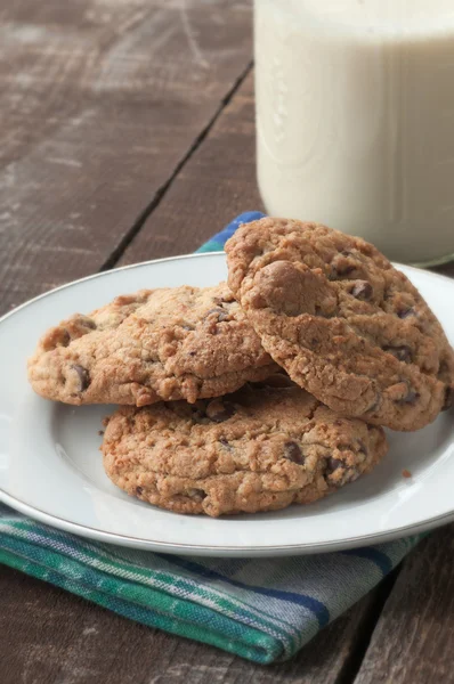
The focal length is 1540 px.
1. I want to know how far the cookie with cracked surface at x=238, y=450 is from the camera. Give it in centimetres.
The depth of the cookie with cracked surface at x=238, y=450 is 40.1 centimetres.
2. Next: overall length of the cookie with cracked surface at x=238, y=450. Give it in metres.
The overall length of the cookie with cracked surface at x=238, y=450 works out to 0.074 metres.
